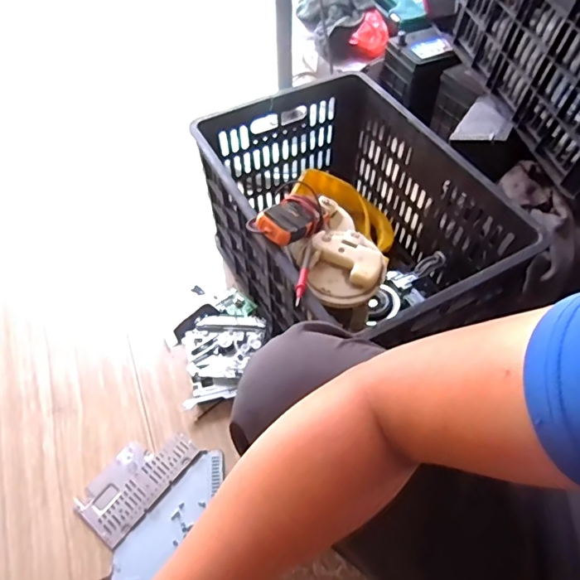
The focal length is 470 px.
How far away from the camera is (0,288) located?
994 mm

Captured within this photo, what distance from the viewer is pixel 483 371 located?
10.36 inches

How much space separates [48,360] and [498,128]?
0.93 metres

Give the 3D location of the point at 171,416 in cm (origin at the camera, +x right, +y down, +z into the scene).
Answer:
(-19.8, 21.0, 78.7)

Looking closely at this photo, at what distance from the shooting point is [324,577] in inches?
25.65

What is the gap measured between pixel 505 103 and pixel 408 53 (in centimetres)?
30.8

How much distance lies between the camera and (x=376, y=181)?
971 millimetres

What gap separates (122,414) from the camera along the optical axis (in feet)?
2.61

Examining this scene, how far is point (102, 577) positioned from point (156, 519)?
9.7cm

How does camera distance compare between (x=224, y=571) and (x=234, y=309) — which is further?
(x=234, y=309)

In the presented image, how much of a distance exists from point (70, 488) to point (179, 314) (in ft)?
1.11

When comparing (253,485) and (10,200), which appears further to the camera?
(10,200)

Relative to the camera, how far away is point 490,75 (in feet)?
2.92

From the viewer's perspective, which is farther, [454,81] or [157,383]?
[454,81]

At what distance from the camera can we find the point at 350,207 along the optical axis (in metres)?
0.99

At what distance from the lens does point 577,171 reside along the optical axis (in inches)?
30.30

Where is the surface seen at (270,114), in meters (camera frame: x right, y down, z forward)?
(-0.035, -0.318, 0.859)

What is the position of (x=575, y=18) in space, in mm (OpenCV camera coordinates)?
(416, -396, 689)

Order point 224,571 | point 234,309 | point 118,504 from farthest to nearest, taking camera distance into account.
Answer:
1. point 234,309
2. point 118,504
3. point 224,571

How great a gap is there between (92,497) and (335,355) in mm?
505

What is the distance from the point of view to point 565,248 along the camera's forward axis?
769mm

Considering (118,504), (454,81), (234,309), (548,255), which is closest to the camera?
(118,504)

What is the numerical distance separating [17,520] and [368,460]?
2.102ft
